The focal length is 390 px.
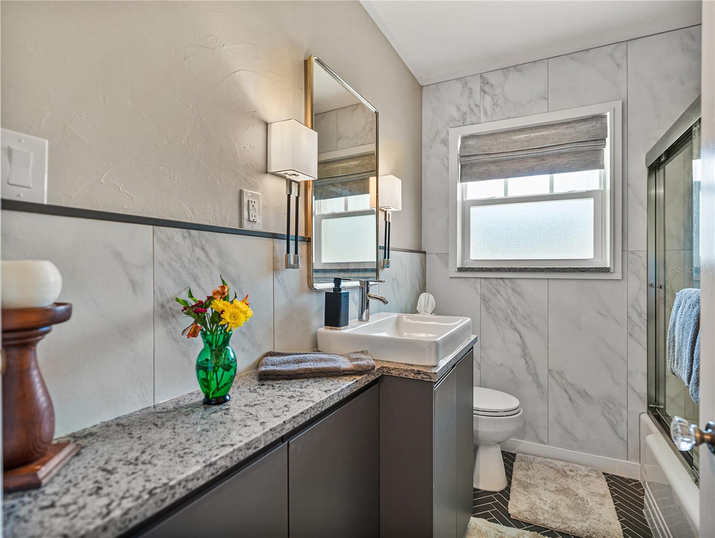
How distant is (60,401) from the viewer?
790mm

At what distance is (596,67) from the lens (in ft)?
7.91

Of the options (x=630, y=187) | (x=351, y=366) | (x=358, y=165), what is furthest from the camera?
(x=630, y=187)

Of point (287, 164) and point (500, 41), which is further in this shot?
point (500, 41)

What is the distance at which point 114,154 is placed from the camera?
90 centimetres

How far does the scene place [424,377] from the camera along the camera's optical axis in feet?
4.22

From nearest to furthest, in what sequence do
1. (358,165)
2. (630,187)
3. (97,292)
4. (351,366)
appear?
1. (97,292)
2. (351,366)
3. (358,165)
4. (630,187)

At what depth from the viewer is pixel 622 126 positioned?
7.64 feet

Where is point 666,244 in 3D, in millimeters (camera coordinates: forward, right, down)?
(1936, 1514, -122)

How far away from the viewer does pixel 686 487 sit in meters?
1.45

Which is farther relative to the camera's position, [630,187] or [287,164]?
[630,187]

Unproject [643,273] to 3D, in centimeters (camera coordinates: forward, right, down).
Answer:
(228, 165, 2)

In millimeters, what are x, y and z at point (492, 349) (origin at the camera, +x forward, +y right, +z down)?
(2668, 910, 540)

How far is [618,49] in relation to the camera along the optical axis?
236cm

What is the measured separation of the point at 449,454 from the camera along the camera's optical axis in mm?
1522

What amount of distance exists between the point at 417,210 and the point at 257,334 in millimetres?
1794

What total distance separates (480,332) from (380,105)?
1610 millimetres

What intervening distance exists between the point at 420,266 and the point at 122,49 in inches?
86.3

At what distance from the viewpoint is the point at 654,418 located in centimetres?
206

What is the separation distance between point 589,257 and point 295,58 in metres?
2.07

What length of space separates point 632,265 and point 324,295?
1861mm

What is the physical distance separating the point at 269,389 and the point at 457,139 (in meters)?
2.31

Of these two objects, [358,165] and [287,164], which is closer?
[287,164]
